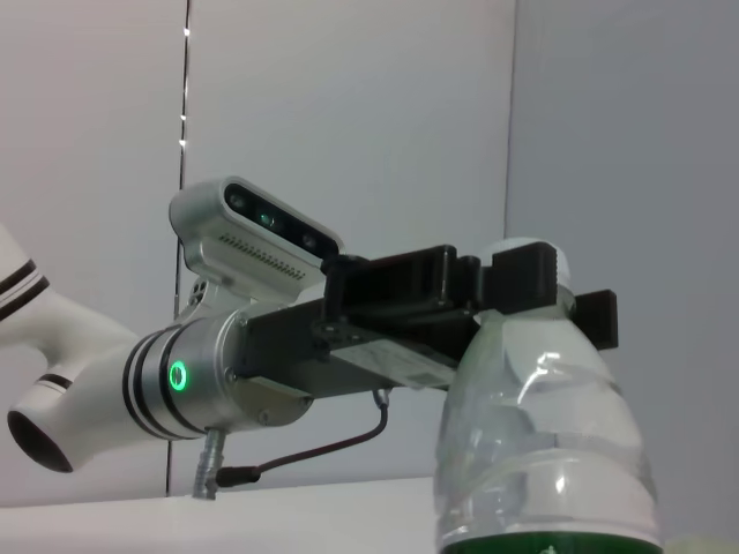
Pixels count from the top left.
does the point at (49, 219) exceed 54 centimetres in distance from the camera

yep

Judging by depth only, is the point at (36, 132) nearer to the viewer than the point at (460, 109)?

yep

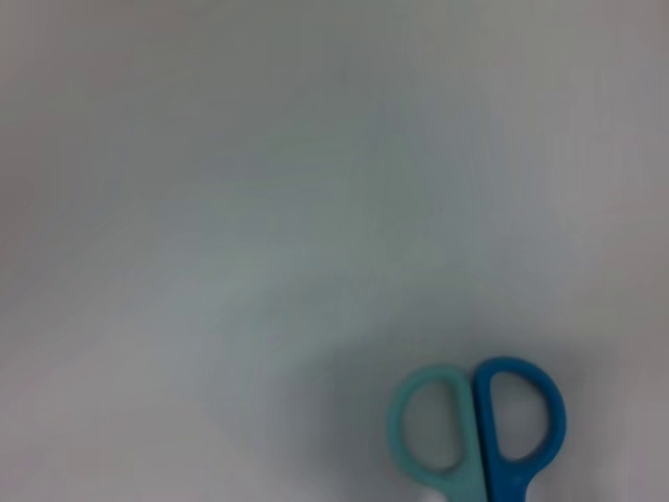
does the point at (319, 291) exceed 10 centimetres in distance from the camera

yep

